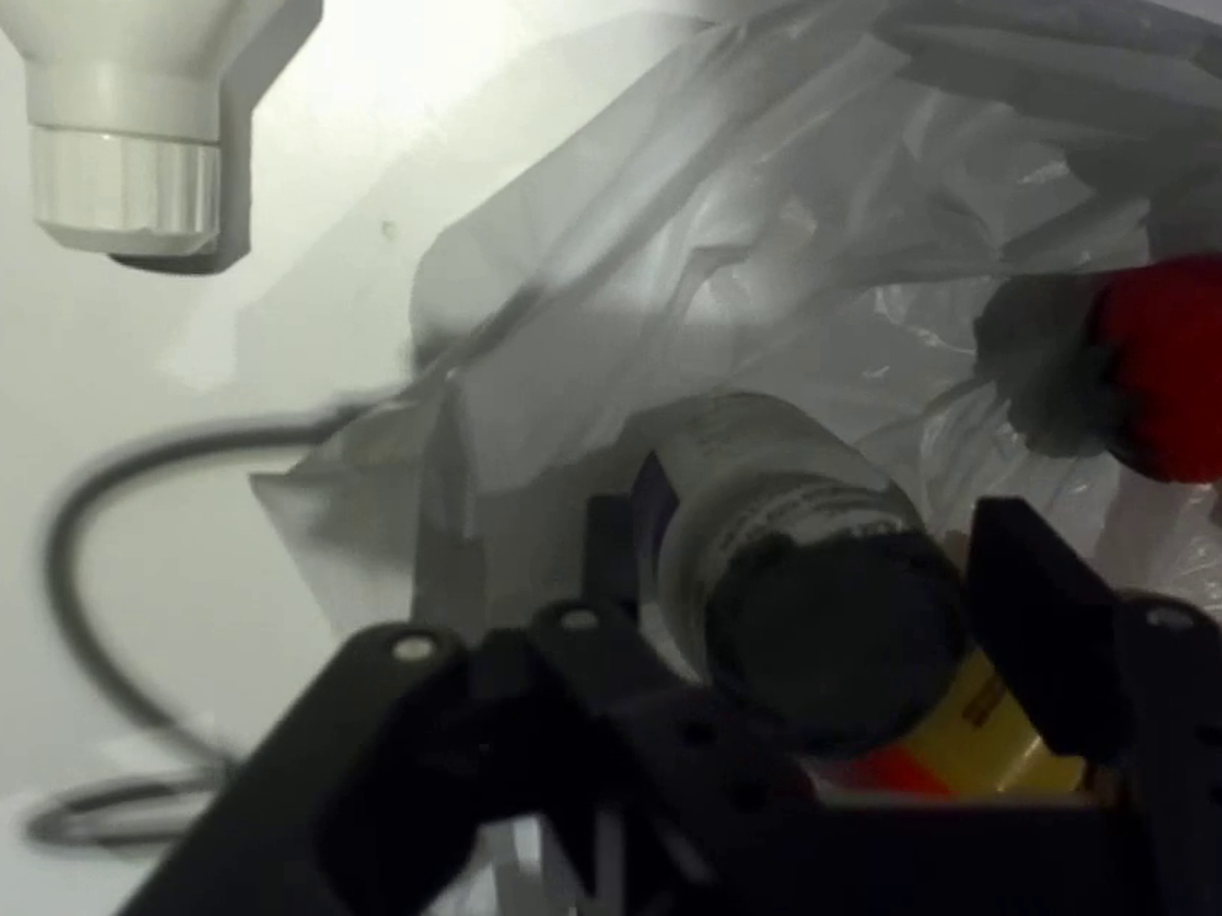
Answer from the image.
How far should the jaws open to grab the cap at x=127, y=190?
Answer: 0.021 m
